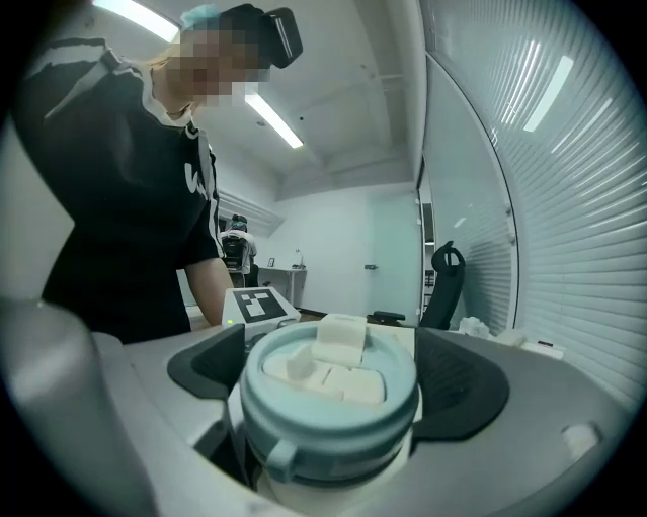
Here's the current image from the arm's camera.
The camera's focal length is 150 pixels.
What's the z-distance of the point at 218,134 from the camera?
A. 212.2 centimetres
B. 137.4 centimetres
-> A.
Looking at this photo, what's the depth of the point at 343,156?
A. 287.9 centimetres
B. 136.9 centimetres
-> A.
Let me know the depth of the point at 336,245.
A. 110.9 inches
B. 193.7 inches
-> A.
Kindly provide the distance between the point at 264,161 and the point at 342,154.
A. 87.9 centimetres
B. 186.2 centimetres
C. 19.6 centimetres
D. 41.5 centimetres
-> B.
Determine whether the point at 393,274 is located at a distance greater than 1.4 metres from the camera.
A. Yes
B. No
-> A.
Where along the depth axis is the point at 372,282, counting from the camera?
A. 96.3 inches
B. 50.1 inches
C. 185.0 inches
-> A.
